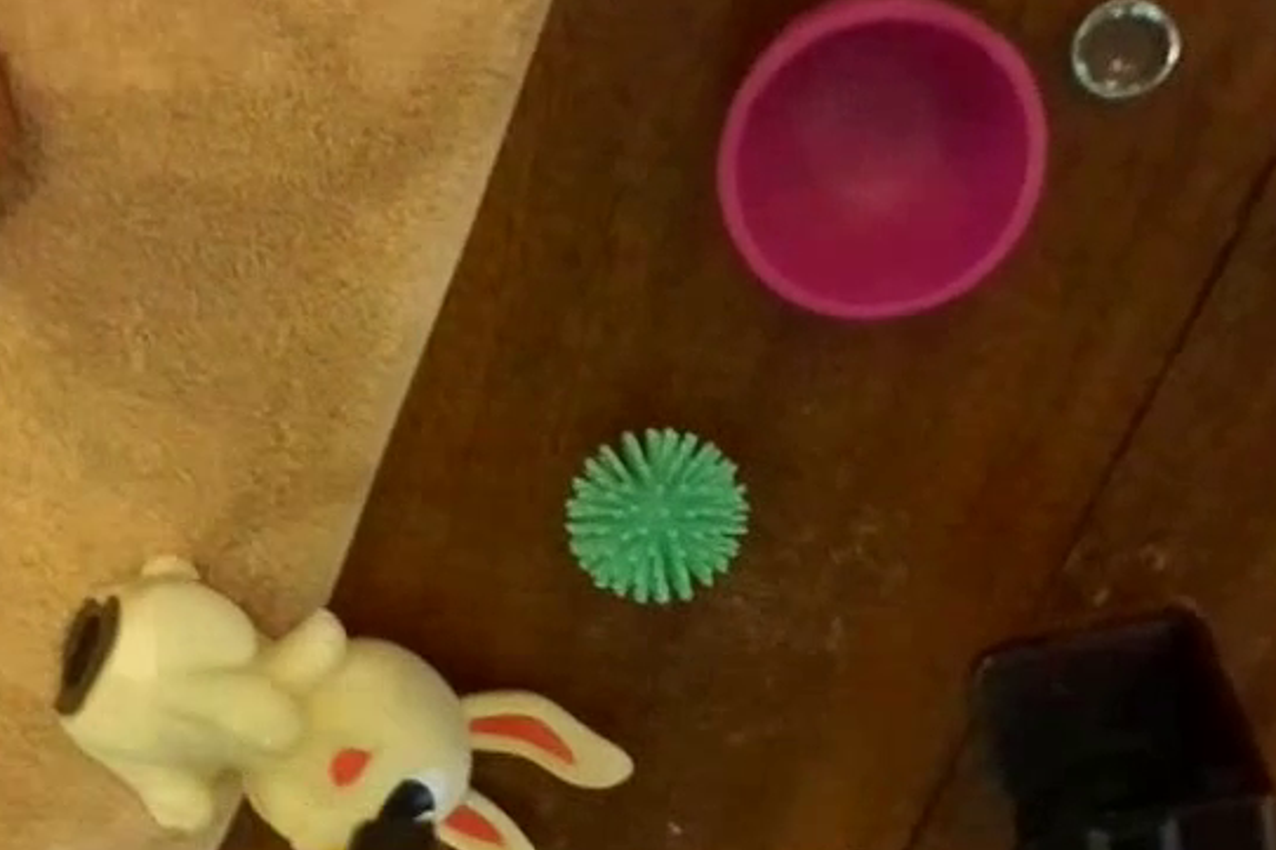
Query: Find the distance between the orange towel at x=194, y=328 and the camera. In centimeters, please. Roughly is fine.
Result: 37 centimeters
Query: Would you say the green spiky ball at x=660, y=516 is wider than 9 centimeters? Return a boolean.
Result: false
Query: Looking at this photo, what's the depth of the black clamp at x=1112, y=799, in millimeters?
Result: 379 millimeters
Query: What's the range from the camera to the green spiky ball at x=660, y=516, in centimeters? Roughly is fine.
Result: 37 centimeters
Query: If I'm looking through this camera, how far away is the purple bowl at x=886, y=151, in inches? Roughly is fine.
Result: 13 inches
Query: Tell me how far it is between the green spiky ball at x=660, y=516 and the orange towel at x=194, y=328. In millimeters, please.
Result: 108 millimeters
